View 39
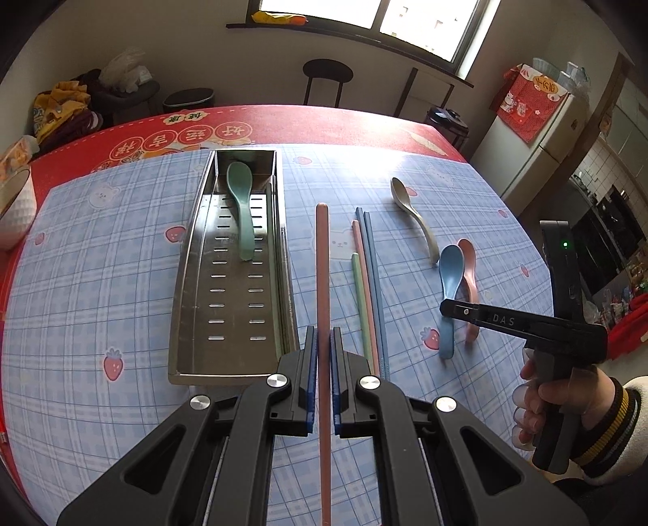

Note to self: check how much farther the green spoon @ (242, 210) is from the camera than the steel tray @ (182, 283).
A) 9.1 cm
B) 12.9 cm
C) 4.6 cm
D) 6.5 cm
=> A) 9.1 cm
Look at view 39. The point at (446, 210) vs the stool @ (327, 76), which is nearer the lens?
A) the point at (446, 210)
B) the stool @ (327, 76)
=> A) the point at (446, 210)
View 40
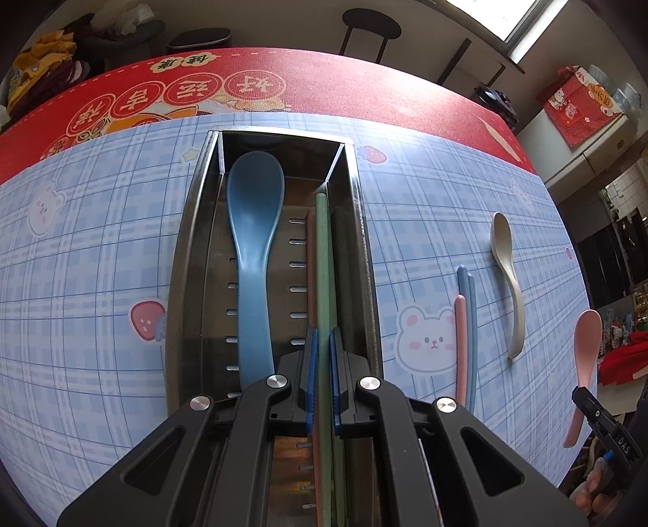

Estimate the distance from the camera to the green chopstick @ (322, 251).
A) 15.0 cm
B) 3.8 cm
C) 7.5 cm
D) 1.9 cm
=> A) 15.0 cm
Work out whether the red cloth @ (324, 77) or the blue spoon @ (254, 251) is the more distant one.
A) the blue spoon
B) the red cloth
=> B) the red cloth
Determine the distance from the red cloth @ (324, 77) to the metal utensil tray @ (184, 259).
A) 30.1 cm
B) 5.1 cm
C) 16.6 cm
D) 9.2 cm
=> A) 30.1 cm
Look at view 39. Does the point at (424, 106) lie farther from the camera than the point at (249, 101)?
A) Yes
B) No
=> A) Yes
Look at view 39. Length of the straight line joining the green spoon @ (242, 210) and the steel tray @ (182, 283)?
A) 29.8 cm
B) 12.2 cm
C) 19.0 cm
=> B) 12.2 cm
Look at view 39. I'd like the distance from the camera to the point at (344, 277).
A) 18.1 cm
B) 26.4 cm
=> B) 26.4 cm
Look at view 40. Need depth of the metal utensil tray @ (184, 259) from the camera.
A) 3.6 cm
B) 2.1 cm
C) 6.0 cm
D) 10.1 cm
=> D) 10.1 cm
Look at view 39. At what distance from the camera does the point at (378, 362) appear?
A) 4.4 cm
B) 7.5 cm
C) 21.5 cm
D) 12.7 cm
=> C) 21.5 cm
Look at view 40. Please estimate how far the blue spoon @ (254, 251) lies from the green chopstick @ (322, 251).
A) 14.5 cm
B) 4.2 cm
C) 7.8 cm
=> B) 4.2 cm
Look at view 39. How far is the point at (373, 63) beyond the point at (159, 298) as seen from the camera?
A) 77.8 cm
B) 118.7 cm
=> A) 77.8 cm
